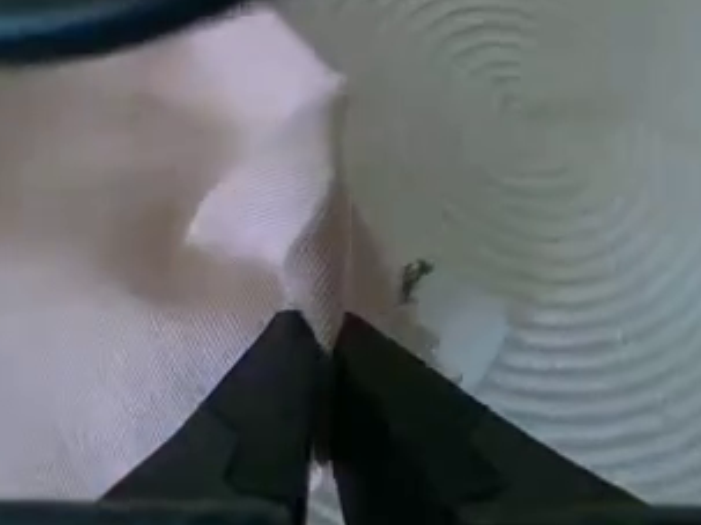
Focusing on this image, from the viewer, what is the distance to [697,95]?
0.763ft

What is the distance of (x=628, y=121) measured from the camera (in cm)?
22.3

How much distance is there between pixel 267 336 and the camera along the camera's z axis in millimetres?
97

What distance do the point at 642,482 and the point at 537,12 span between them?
0.131 meters

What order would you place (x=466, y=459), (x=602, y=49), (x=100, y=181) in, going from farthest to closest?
(x=602, y=49) → (x=100, y=181) → (x=466, y=459)

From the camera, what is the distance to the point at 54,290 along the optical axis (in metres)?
0.150

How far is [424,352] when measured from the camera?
185 millimetres

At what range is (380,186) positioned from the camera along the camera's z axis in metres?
0.194

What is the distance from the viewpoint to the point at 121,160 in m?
0.162

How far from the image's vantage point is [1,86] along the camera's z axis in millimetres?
161

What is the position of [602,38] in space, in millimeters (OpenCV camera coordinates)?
(73, -67, 229)

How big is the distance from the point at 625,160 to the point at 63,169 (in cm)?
15.1

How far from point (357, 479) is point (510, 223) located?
0.414ft

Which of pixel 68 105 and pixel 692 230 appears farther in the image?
pixel 692 230

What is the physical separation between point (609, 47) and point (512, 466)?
19.1cm

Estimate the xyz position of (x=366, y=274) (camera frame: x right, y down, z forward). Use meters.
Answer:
(0.003, 0.003, 0.187)

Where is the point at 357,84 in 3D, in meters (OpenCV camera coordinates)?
(0.001, -0.048, 0.201)

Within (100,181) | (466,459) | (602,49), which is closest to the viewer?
(466,459)

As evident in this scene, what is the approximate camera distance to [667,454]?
0.647 ft

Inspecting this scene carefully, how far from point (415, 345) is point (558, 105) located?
8.4 cm

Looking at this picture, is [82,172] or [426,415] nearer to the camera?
[426,415]

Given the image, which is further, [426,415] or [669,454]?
[669,454]
